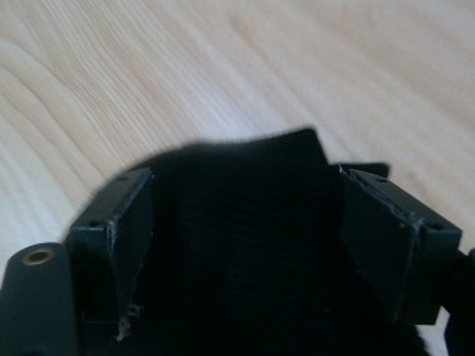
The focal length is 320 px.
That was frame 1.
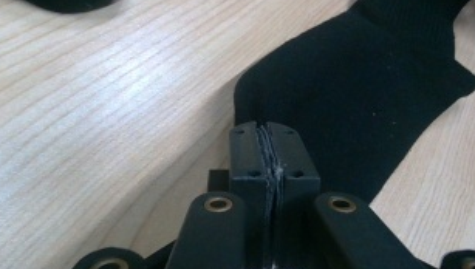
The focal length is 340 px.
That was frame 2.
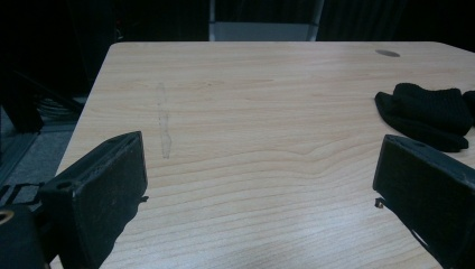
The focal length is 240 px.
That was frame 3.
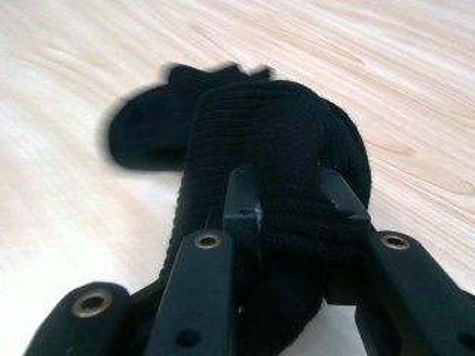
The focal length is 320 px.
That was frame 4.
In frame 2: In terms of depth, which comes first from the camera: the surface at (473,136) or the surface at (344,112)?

surface at (344,112)

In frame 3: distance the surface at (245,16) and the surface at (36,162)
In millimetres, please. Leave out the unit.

1363

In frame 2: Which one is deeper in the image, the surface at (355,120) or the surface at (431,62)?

surface at (431,62)

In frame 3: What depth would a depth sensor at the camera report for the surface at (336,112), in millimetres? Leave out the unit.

287

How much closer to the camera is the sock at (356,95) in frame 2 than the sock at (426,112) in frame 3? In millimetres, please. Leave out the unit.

83

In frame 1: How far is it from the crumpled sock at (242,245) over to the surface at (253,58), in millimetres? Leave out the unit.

101

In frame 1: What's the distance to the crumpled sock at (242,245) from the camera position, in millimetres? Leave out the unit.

97

